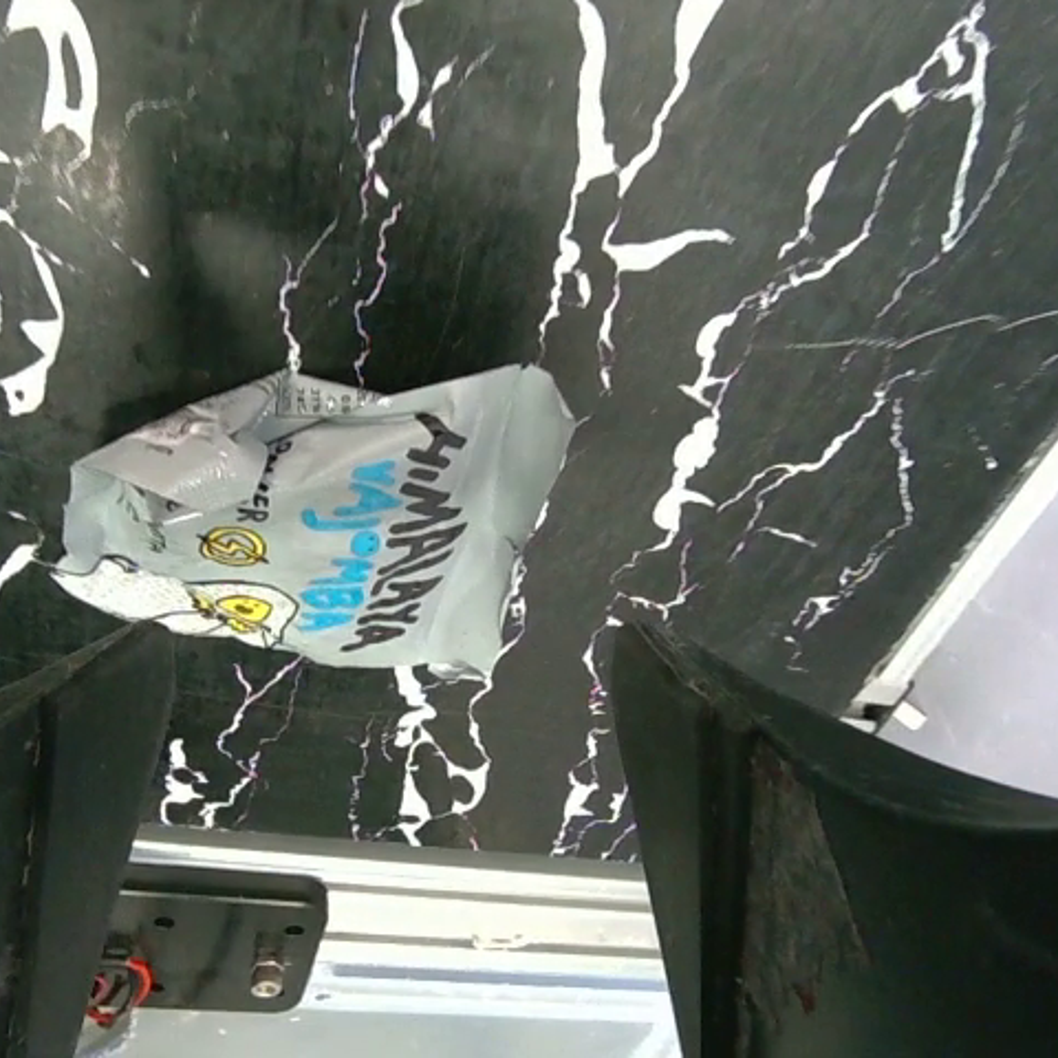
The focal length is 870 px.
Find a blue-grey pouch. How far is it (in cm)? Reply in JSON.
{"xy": [318, 541], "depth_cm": 17.2}
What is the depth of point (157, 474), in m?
0.162
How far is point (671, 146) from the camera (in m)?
0.152
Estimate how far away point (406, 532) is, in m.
0.178
